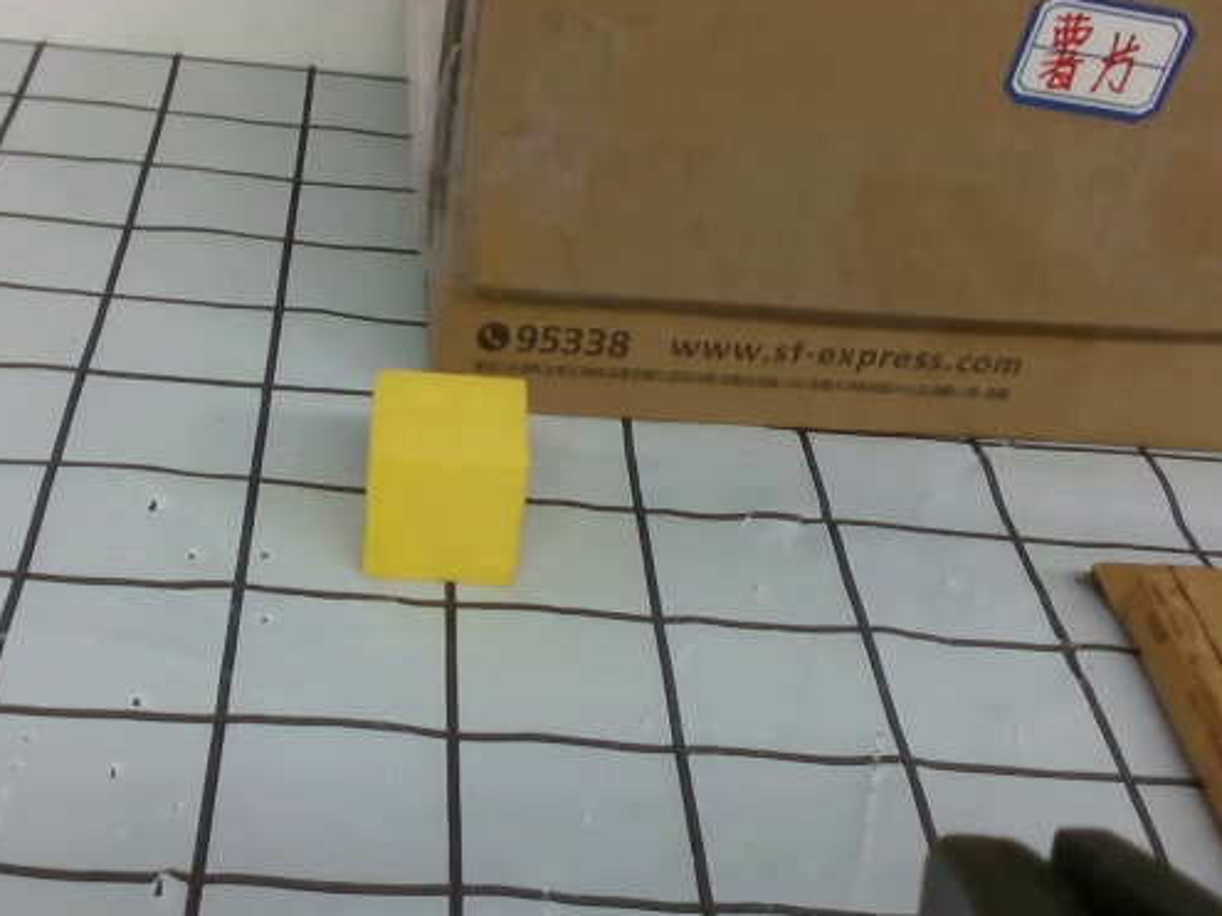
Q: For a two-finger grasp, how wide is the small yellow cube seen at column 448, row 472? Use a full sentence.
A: The estimated width of the small yellow cube seen at column 448, row 472 is 0.036 metres.
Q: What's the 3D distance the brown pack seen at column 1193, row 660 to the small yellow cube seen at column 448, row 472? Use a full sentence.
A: Measured point to point, the brown pack seen at column 1193, row 660 and the small yellow cube seen at column 448, row 472 are 0.171 metres apart.
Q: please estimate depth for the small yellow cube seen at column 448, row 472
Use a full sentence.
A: The small yellow cube seen at column 448, row 472 lies at roughly 0.328 metres from the camera.
